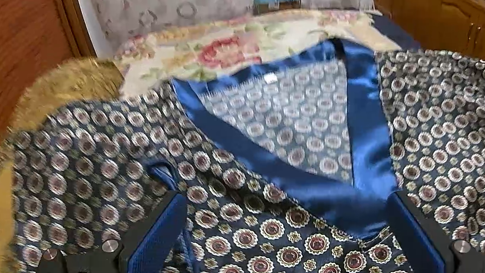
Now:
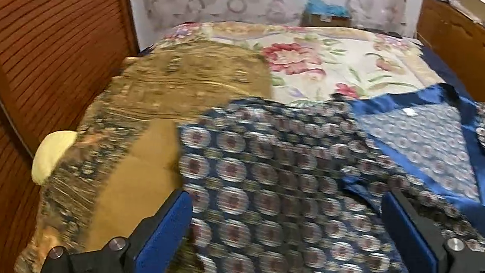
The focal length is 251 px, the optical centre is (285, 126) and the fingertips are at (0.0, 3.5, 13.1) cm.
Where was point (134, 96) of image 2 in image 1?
[23, 118]
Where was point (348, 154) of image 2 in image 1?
[160, 137]
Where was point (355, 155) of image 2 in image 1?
[166, 136]
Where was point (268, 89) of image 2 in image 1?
[100, 91]
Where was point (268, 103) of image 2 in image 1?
[88, 103]
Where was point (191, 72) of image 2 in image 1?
[48, 90]
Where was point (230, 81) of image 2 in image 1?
[68, 91]
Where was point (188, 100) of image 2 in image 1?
[42, 114]
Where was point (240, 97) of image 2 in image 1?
[67, 103]
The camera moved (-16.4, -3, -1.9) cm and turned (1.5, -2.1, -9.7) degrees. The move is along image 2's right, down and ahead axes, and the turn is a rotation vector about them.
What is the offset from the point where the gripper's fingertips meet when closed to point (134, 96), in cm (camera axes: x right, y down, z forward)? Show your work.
Match in image 1: (23, 118)
Lens distortion: too large to triangulate
Depth ≈ 20.2 cm
Right of the camera ≈ -14.1 cm
Down from the camera ≈ -2.8 cm
Offset = (right, down, depth) - fingertips = (-14.1, -2.8, 20.2) - (0.0, 3.5, 13.1) = (-14.1, -6.3, 7.1) cm
Would the fingertips close on that exact spot? no
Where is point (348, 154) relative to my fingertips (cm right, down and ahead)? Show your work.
Match in image 1: (160, 137)
Lens distortion: too large to triangulate
Depth ≈ 22.8 cm
Right of the camera ≈ 5.9 cm
Down from the camera ≈ 2.6 cm
Offset = (right, down, depth) - fingertips = (5.9, 2.6, 22.8) - (0.0, 3.5, 13.1) = (5.9, -0.9, 9.7) cm
Would the fingertips close on that exact spot? no
